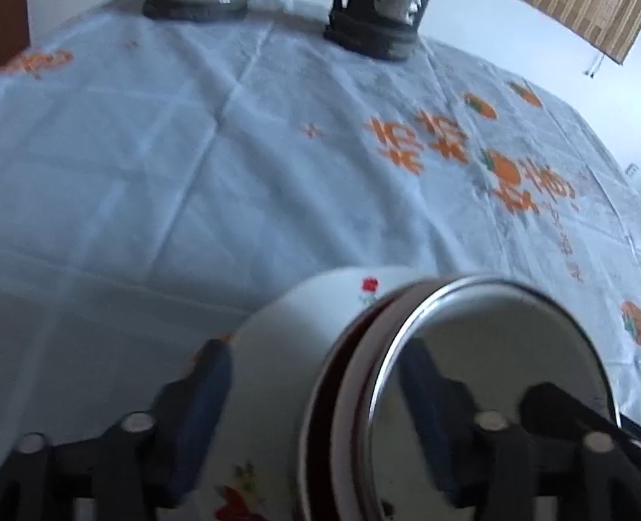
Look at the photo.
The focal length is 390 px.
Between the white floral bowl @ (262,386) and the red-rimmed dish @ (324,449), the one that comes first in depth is the red-rimmed dish.
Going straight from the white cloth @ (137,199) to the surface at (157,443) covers 0.190 metres.
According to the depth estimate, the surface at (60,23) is 1.502 metres from the camera.
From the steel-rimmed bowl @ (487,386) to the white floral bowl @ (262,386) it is 0.088 metres.
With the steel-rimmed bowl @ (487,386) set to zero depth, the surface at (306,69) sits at 0.253 metres.
